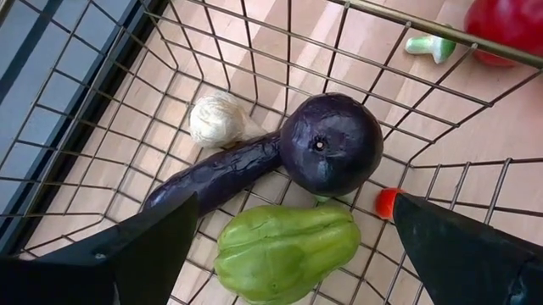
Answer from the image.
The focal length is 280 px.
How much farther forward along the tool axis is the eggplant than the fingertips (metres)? 0.092 m.
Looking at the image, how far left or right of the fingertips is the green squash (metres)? Left 0.003 m.
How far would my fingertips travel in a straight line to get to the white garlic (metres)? 0.123 m.
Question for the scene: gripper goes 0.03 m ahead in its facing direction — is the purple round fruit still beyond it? Yes.
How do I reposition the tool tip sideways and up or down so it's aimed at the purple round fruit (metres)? Right 0.024 m, up 0.004 m.
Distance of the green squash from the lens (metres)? 0.178 m.
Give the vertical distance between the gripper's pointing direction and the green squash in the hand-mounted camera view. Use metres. Down 0.063 m.
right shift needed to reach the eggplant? No.
